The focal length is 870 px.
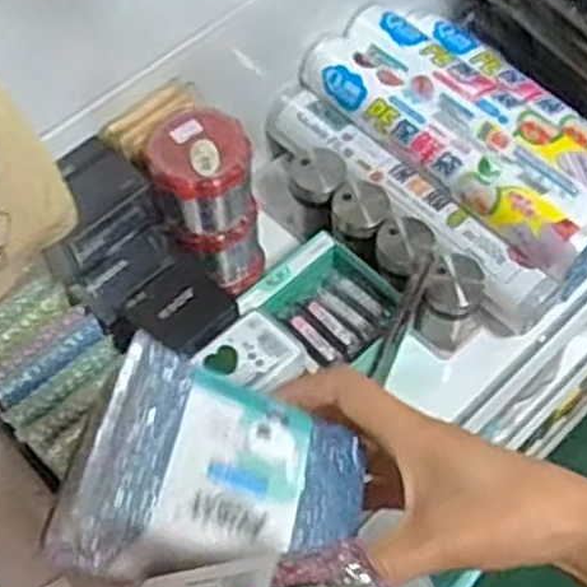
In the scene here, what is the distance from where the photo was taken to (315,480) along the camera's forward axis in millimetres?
392

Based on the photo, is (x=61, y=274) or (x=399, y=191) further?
(x=399, y=191)

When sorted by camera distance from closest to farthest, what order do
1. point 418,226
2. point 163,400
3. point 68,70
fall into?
point 163,400 < point 68,70 < point 418,226

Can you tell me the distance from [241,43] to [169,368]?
460 millimetres

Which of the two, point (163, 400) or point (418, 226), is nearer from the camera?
point (163, 400)

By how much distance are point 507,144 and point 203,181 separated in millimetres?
266

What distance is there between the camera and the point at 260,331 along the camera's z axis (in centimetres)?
59.5

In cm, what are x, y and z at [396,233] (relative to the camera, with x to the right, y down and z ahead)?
(8.2, -4.6, 69.3)

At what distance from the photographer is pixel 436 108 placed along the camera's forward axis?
743 mm

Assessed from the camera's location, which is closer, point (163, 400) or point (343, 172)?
point (163, 400)

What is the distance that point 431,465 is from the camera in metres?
0.385

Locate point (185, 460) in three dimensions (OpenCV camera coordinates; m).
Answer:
(-0.045, 0.071, 0.366)

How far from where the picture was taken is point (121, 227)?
0.630m

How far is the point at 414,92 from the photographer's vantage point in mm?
749

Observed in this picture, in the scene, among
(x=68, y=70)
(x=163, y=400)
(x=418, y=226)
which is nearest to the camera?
(x=163, y=400)

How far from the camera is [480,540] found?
0.359 m

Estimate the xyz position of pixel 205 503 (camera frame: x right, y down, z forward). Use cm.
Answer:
(-3.7, 8.8, 36.1)

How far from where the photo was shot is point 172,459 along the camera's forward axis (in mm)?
364

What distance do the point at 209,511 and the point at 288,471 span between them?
44mm

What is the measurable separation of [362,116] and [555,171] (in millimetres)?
168

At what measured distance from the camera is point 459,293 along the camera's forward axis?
0.676 metres

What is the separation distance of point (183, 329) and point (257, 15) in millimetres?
323
